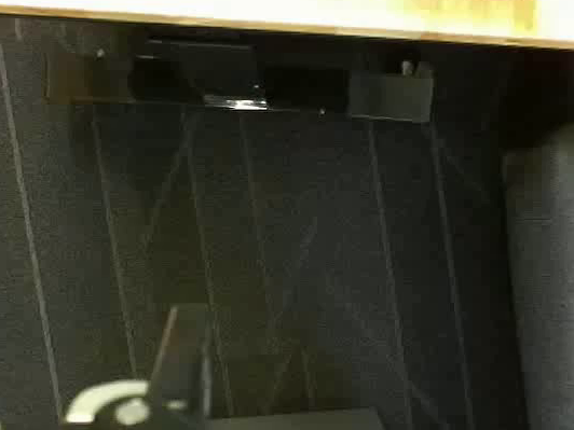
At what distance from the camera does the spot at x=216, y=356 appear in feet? 4.6 ft
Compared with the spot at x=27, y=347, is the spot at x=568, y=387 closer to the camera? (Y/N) Y
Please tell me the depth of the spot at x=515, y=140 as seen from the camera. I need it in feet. 4.5 ft
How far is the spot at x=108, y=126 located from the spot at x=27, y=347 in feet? 1.4 ft
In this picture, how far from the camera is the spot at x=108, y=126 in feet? 4.6 ft
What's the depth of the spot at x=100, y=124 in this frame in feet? 4.6 ft
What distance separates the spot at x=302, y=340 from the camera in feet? 4.6 ft
